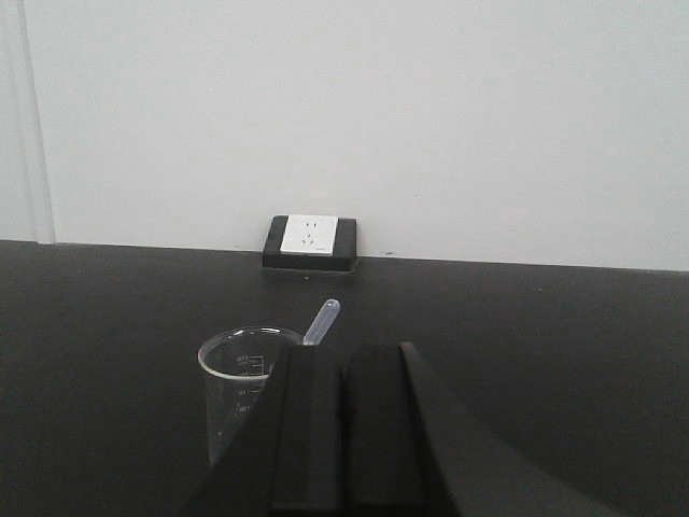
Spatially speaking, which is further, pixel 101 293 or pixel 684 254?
pixel 684 254

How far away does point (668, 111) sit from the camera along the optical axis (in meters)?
0.798

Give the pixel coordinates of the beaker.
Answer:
(238, 379)

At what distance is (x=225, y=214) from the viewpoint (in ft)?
3.061

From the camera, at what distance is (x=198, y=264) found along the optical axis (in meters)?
0.866

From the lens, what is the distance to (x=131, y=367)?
535 millimetres

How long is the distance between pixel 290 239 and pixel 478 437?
0.794 m

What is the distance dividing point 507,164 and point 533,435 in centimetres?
51.2

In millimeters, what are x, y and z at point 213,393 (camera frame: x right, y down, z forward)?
(-85, 100, 348)

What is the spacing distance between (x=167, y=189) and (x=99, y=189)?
0.412 ft

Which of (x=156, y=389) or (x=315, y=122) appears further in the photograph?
(x=315, y=122)

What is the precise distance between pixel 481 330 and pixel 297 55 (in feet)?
1.678

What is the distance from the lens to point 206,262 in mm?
879

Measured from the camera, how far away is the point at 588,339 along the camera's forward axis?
0.610 meters

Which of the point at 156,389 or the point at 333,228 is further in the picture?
the point at 333,228

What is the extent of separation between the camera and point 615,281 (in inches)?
31.46

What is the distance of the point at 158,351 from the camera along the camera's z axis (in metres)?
0.570

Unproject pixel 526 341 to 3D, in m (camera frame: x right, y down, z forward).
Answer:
(0.206, 0.114, 0.602)
